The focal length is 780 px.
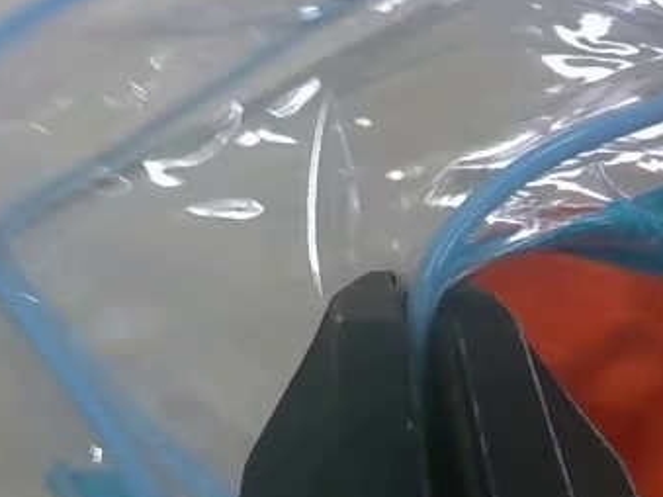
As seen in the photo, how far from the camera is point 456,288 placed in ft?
0.27

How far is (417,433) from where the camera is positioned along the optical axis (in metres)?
0.06

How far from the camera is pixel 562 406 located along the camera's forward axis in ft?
0.22

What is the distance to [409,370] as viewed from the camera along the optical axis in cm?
7.1

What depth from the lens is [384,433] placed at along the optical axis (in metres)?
0.06

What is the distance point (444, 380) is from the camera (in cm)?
7.3

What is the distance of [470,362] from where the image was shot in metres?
0.07

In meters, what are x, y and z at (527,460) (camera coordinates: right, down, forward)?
(0.016, 0.017, 0.063)

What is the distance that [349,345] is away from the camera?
0.07 m

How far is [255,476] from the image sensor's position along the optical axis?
6.4 centimetres
